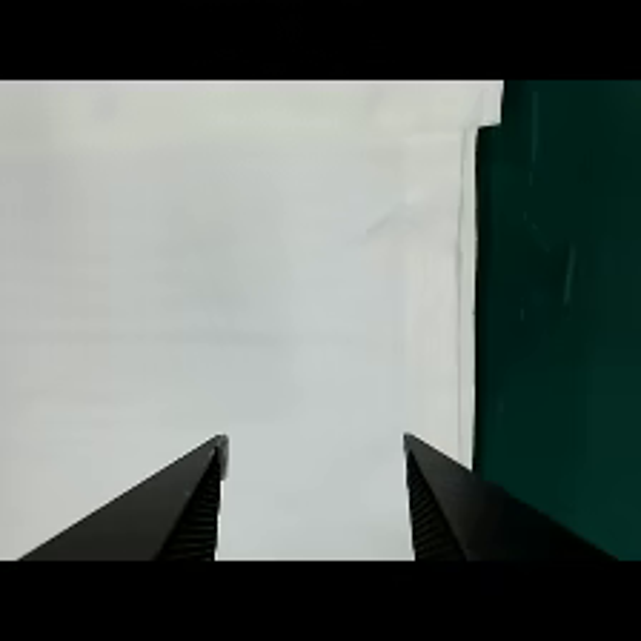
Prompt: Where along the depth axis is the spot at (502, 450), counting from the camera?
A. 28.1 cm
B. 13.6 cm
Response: A

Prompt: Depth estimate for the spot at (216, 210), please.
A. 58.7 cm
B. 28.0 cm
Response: B

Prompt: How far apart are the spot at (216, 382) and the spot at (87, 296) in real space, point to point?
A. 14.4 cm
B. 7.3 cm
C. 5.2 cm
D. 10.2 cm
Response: B

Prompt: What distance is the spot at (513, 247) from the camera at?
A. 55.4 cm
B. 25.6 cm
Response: B

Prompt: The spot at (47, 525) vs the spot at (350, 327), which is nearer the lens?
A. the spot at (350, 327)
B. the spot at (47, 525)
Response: A

